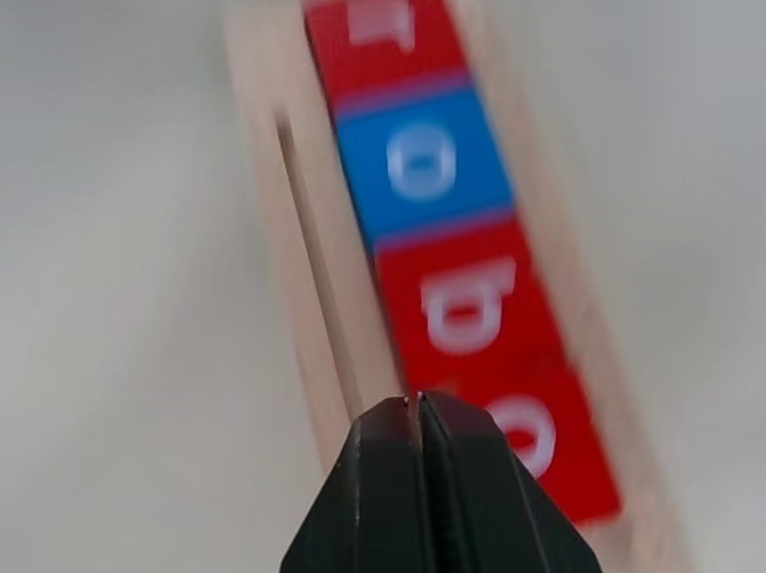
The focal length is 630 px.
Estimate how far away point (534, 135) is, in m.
0.139
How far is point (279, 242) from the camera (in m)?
0.127
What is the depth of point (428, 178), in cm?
12.1
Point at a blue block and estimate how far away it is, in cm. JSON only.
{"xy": [425, 168], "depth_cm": 12.2}
